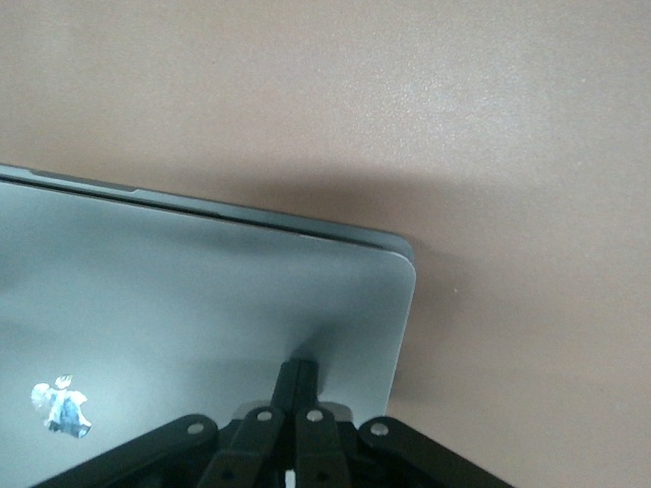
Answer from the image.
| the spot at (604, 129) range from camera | 15.0 centimeters |
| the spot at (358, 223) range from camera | 17.0 centimeters |
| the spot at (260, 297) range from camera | 16.9 centimeters |
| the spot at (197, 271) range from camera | 17.0 centimeters |
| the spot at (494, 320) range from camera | 17.2 centimeters |
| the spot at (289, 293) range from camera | 16.7 centimeters |
